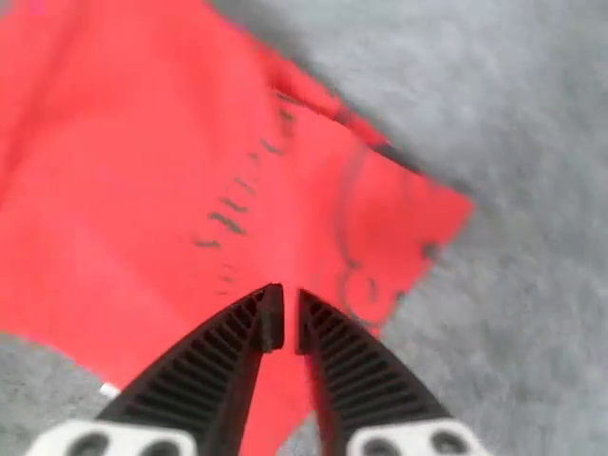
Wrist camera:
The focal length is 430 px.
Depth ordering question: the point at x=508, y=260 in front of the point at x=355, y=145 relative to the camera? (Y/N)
N
